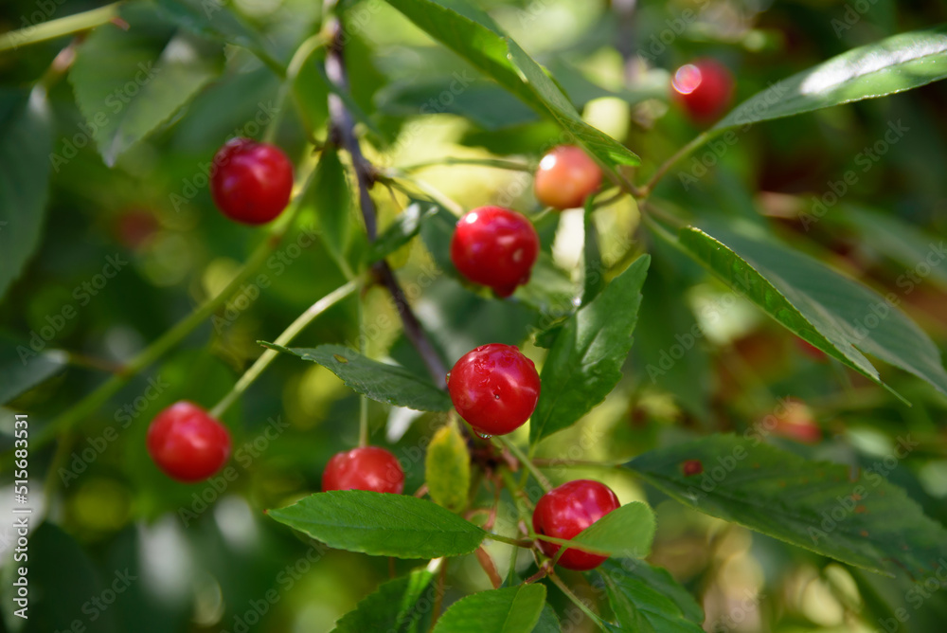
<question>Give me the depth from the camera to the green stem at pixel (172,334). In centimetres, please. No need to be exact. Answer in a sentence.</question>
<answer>Seen from the camera, the green stem at pixel (172,334) lies at a depth of 22 centimeters.</answer>
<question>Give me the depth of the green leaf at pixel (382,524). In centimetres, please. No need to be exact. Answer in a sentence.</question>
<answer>Seen from the camera, the green leaf at pixel (382,524) lies at a depth of 15 centimeters.</answer>
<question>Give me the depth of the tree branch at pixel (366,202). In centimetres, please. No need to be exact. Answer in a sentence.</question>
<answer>Seen from the camera, the tree branch at pixel (366,202) lies at a depth of 21 centimeters.</answer>
